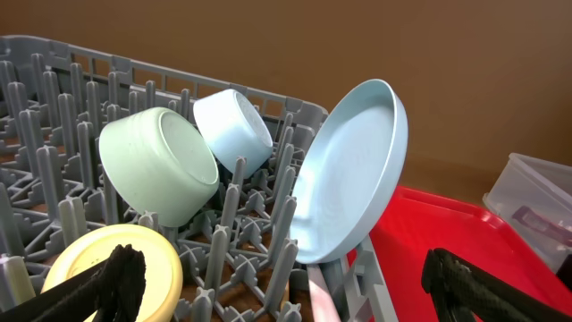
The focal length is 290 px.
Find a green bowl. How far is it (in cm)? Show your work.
Location: (157, 165)
Endpoints: (116, 120), (202, 206)
Span in pixels = sqrt((202 - 116)^2 + (206 - 120)^2) = 122 px
Actual span ≈ 10.3 cm
Distance = focal length * actual span / span in pixels = 290 * 10.3 / 122 = 24.5 cm
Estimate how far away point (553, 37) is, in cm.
56.0
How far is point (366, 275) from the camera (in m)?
0.215
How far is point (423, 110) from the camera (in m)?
0.628
